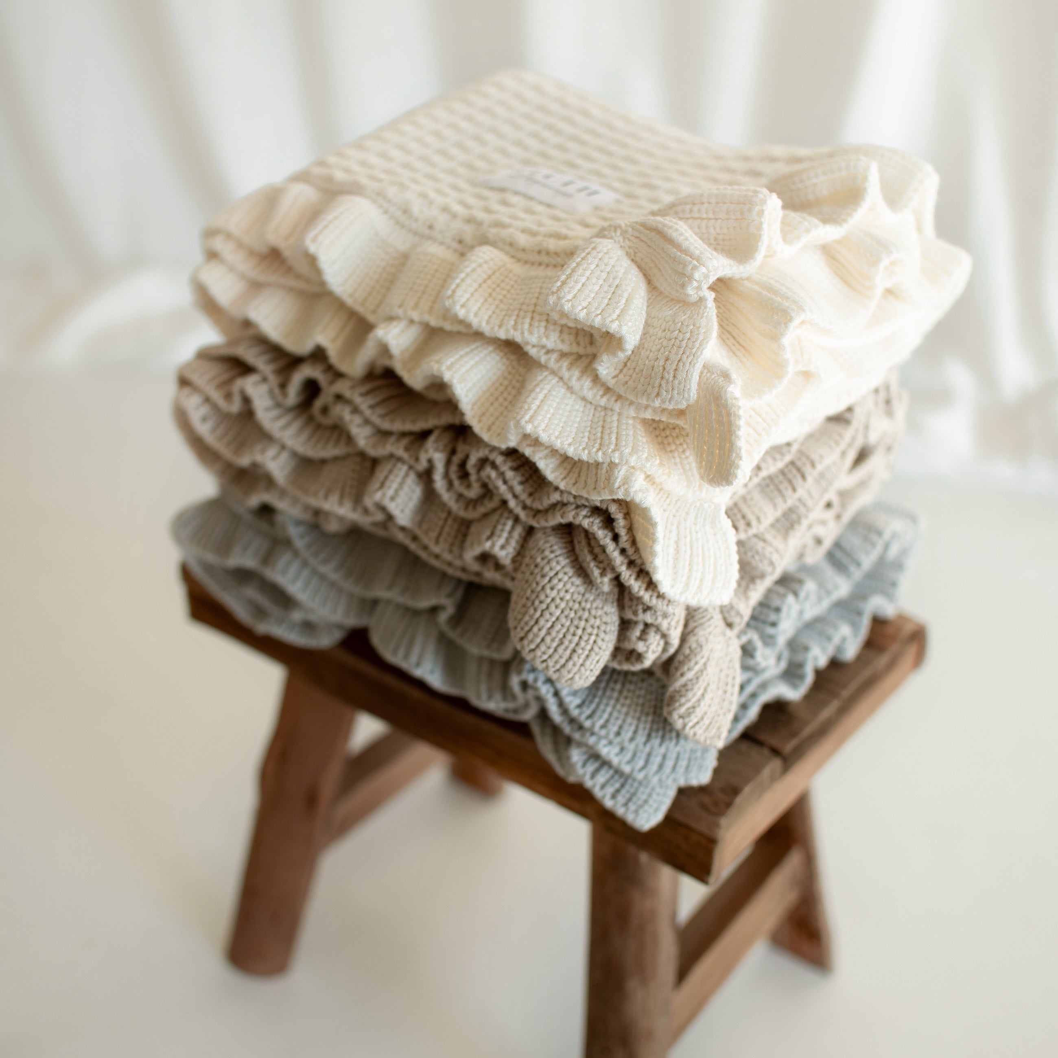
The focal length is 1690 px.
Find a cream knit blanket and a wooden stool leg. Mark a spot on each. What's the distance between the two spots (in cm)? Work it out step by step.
Cream knit blanket: at (597, 290), depth ~ 65.9 cm
Wooden stool leg: at (290, 825), depth ~ 96.7 cm
Difference in the image plane ~ 31.0 cm
Depth difference = 96.7 - 65.9 = 30.8 cm
Total distance = sqrt(difference in the image plane**2 + depth difference**2) = sqrt(31.0**2 + 30.8**2) = 43.7 cm
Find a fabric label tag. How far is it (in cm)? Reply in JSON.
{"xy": [552, 189], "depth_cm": 76.8}
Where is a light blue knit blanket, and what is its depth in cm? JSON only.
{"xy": [490, 665], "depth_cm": 76.8}
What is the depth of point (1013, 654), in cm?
124.8
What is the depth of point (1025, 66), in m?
1.270
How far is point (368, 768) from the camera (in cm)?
107.7
